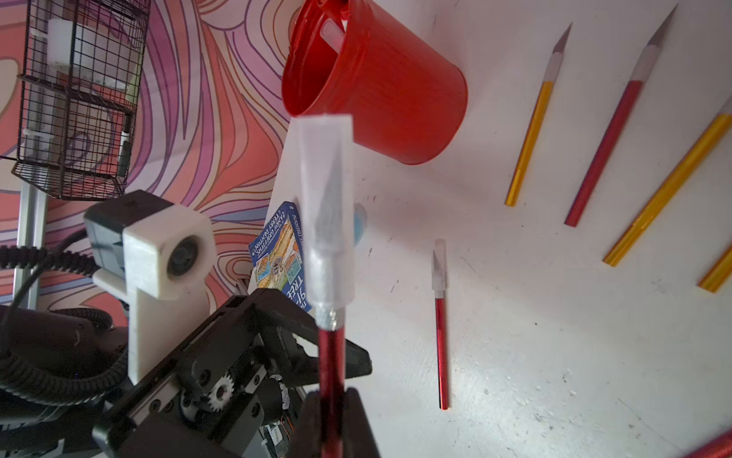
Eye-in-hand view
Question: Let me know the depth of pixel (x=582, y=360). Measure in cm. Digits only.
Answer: 22.4

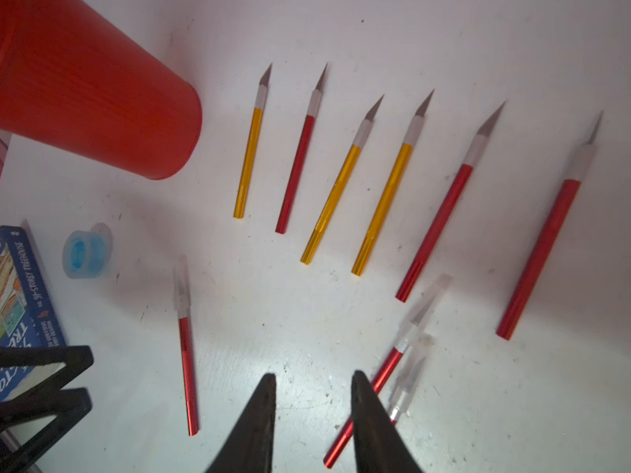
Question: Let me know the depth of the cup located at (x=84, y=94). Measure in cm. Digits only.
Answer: 18.3

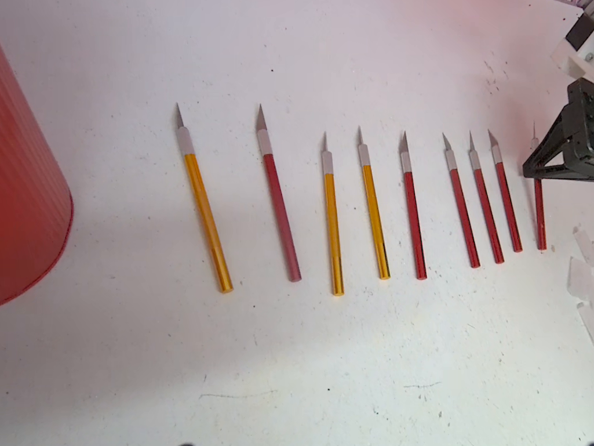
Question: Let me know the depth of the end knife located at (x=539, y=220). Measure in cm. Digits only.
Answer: 36.6

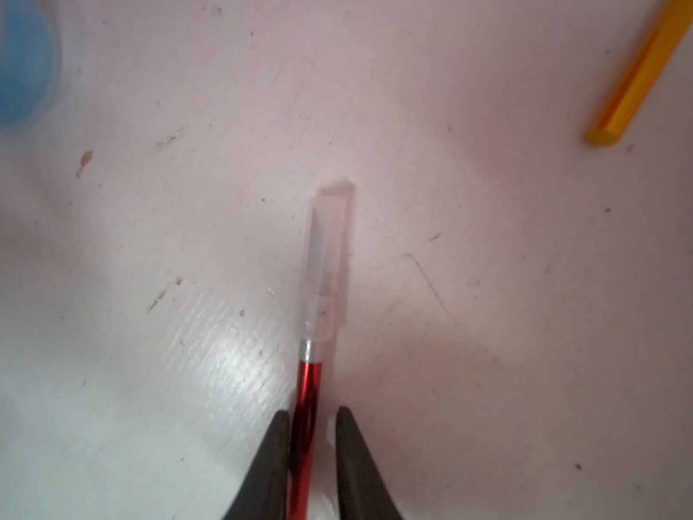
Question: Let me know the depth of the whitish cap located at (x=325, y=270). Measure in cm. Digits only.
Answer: 9.6

